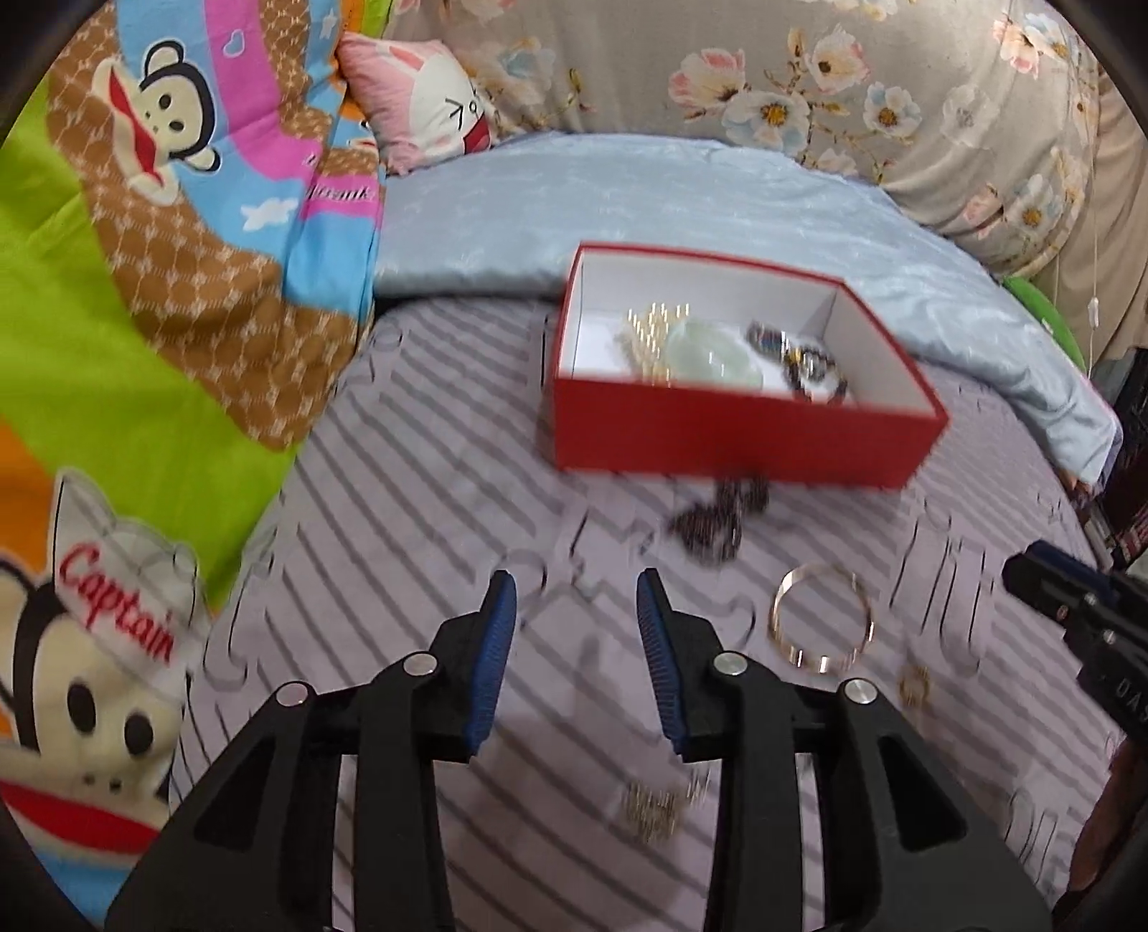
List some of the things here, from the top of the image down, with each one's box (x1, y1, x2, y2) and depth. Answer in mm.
1. light blue quilt: [375, 134, 1121, 484]; 422 mm
2. red box: [551, 244, 948, 488]; 208 mm
3. gold chain jewelry: [625, 303, 690, 385]; 296 mm
4. gold ring: [768, 564, 875, 675]; 169 mm
5. gold chain jewelry: [624, 766, 711, 844]; 126 mm

